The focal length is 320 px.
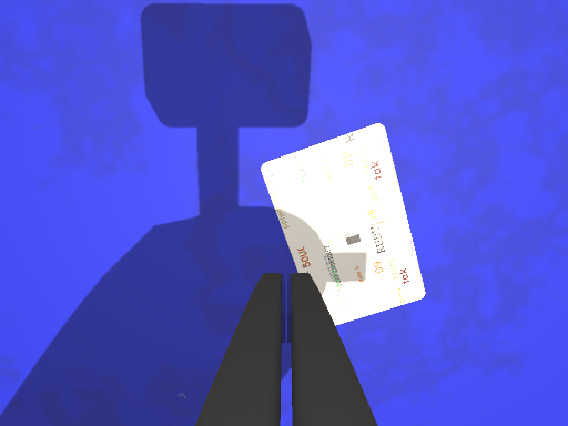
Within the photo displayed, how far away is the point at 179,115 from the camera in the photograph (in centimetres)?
13.1

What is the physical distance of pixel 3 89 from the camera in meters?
0.13

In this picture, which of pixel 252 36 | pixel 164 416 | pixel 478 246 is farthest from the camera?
pixel 164 416

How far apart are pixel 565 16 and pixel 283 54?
10.9 cm

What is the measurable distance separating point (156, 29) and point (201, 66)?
2.0 cm

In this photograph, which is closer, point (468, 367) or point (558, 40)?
point (558, 40)

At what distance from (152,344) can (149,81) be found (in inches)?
4.78

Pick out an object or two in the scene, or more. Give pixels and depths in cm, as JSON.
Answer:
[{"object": "card", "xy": [347, 223], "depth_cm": 14.4}]

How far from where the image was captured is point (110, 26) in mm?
121

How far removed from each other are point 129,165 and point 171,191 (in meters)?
0.02

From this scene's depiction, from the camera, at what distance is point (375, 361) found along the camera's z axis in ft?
0.55

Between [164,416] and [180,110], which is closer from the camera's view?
[180,110]

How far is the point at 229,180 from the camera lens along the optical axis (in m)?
0.14

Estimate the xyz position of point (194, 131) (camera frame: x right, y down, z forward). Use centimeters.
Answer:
(-3.6, -3.3, 13.2)

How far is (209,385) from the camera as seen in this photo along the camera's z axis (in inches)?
6.60

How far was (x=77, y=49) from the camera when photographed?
0.403 feet

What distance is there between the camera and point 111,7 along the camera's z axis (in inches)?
4.70

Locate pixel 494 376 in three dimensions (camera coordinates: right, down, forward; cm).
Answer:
(11.1, 8.6, 17.1)
